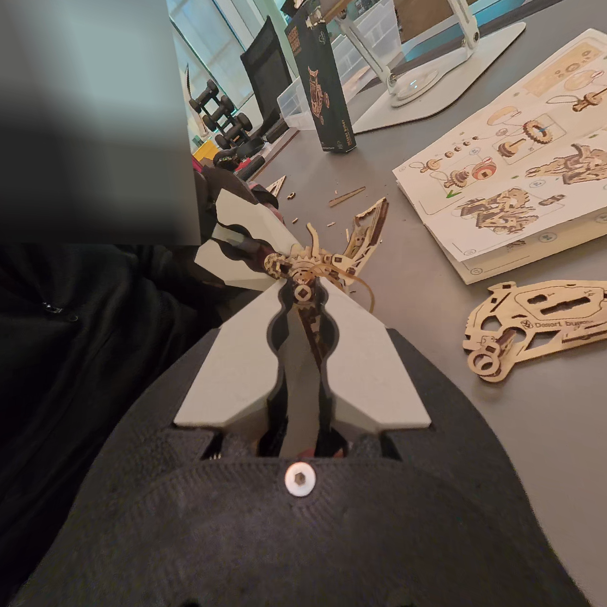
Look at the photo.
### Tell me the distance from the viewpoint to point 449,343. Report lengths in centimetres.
Roughly 15.4 centimetres from the viewpoint.

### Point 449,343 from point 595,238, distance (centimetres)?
The distance is about 9.4 centimetres.

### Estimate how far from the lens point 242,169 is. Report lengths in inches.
I'd estimate 33.1 inches.

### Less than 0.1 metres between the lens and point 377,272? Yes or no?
no

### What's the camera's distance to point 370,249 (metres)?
About 0.150 metres.

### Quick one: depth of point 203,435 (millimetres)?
The depth is 60 millimetres.

